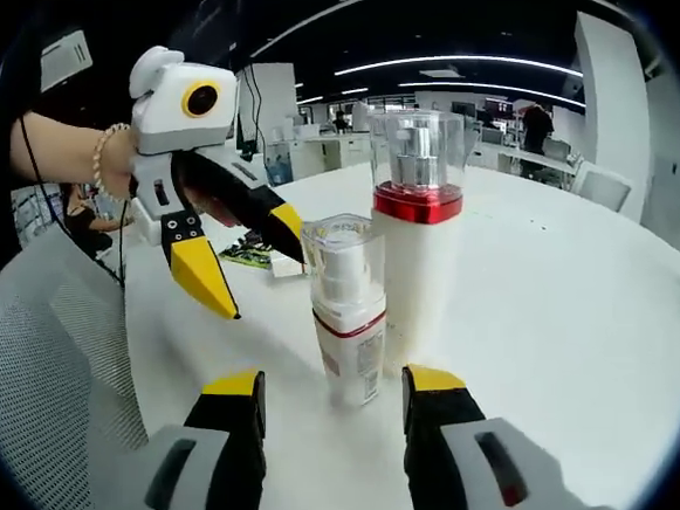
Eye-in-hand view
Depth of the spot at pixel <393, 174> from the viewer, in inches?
roughly 4.2 in
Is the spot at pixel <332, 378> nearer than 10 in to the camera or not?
yes
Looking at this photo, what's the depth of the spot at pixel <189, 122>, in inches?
roughly 5.0 in
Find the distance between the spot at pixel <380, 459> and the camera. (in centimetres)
roughly 10.9 cm
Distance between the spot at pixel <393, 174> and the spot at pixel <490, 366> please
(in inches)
roughly 6.4 in
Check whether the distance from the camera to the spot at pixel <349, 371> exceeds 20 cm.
no
